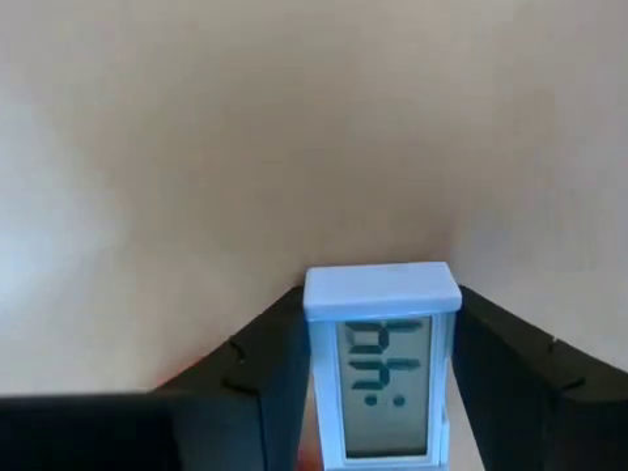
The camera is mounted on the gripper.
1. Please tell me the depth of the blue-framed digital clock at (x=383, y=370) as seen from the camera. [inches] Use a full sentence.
Seen from the camera, the blue-framed digital clock at (x=383, y=370) lies at a depth of 3.8 in.
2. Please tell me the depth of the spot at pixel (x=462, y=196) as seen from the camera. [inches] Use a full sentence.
Seen from the camera, the spot at pixel (x=462, y=196) lies at a depth of 4.0 in.
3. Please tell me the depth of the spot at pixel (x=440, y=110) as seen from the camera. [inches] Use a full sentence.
Seen from the camera, the spot at pixel (x=440, y=110) lies at a depth of 3.7 in.
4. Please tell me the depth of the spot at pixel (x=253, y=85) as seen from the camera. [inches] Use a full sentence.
Seen from the camera, the spot at pixel (x=253, y=85) lies at a depth of 3.5 in.
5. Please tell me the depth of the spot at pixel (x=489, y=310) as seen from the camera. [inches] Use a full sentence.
Seen from the camera, the spot at pixel (x=489, y=310) lies at a depth of 3.4 in.
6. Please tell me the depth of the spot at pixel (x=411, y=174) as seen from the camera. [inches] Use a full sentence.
Seen from the camera, the spot at pixel (x=411, y=174) lies at a depth of 3.9 in.
